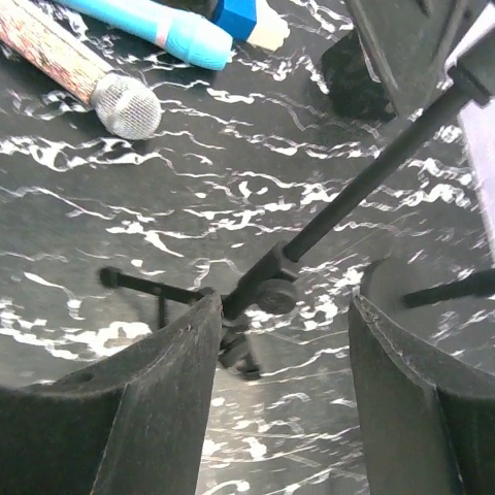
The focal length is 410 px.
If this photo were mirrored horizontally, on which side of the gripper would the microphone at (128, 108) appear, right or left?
Right

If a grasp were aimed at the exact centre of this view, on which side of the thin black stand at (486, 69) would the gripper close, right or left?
Left

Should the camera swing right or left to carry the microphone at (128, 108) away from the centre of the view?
Right

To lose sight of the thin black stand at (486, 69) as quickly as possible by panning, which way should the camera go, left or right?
Left

